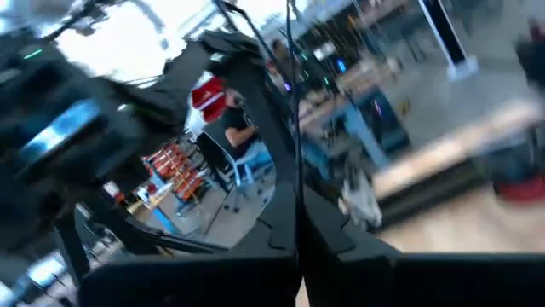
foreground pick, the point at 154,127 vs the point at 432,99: the point at 154,127
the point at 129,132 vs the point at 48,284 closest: the point at 129,132
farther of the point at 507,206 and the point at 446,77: the point at 446,77
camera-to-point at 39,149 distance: 146mm
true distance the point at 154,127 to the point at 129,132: 144mm
